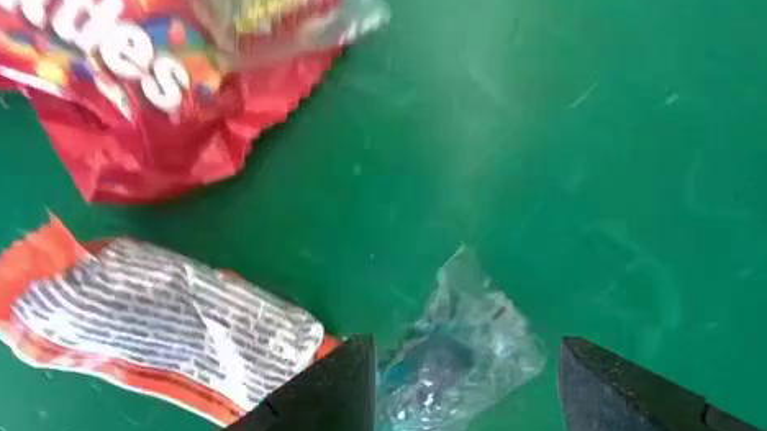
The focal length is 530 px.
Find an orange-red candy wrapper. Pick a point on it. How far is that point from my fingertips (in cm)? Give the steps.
Where the fingertips would meet: pixel (470, 359), depth ≈ 11.0 cm
Orange-red candy wrapper: pixel (108, 308), depth ≈ 11.4 cm
Forward = object depth − fingertip depth = 11.4 − 11.0 = 0.4 cm
Right of the fingertips ≈ -7.8 cm
Down from the fingertips ≈ -1.0 cm
Distance = √(forward² + right² + down²) = √(0.4² + (-7.8)² + (-1.0)²) = 7.9 cm
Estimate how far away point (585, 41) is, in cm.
13.2
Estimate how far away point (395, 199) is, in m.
0.136
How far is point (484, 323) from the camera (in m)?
0.146
